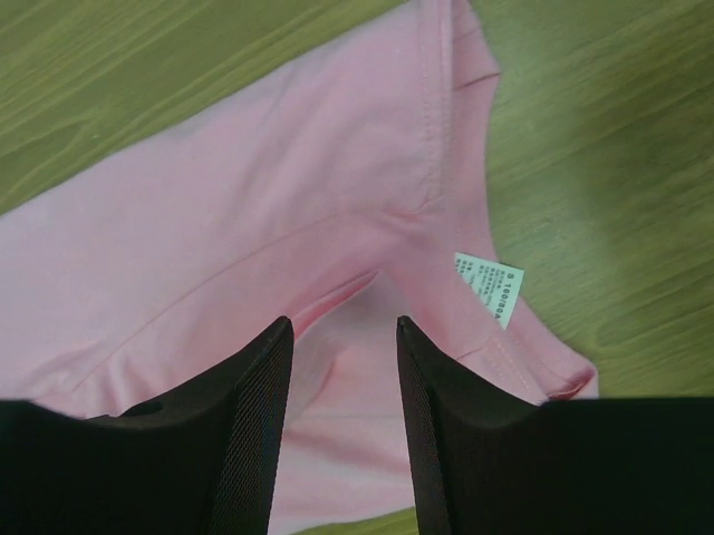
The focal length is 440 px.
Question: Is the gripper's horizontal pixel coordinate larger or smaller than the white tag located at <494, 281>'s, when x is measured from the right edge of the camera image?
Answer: Larger

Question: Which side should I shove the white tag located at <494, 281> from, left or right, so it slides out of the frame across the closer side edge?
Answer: Left

